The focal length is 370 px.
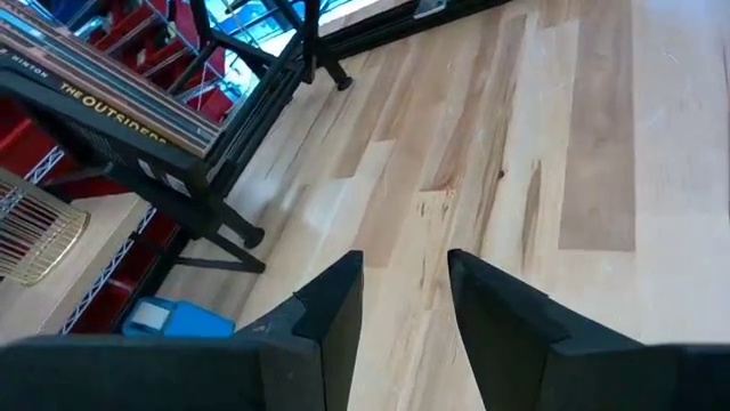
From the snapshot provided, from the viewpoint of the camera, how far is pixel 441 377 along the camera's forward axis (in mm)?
243

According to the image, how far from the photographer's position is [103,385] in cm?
3.6

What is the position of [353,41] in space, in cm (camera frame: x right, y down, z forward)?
(-2.6, -27.6, 60.8)

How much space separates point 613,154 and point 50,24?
50.6 centimetres

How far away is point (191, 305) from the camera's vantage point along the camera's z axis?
1.123ft

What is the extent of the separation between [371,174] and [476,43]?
21.5 centimetres

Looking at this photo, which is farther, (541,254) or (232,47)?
(232,47)

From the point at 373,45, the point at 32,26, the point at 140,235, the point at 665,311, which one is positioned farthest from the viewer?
the point at 373,45

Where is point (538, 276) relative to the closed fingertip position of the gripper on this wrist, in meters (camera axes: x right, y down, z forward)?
(0.104, 0.027, 0.138)

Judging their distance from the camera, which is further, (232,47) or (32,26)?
(232,47)

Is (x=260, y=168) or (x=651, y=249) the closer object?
(x=651, y=249)

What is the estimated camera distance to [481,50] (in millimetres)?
439

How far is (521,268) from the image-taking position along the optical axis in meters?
0.257

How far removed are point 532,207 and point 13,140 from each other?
1429 mm

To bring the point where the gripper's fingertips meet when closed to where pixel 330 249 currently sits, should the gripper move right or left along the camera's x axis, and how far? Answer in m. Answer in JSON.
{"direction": "left", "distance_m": 0.049}

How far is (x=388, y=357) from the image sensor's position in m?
0.271

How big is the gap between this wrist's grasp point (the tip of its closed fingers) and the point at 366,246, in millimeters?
240

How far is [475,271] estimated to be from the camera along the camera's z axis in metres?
0.090

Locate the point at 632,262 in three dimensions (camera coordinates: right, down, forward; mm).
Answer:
(161, 32, 223)

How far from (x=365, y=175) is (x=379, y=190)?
0.036 meters

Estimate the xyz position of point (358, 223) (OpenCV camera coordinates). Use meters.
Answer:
(-0.010, 0.014, 0.373)

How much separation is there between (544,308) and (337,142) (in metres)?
0.437

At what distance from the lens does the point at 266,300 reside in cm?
37.7

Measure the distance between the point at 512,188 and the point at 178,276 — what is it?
1.436 feet

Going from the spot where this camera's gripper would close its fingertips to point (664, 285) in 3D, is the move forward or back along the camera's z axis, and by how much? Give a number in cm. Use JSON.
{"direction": "forward", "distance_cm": 9.8}

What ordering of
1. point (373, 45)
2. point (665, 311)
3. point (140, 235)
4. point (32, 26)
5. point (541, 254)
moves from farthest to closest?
point (373, 45) → point (140, 235) → point (32, 26) → point (541, 254) → point (665, 311)

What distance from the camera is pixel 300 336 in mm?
61
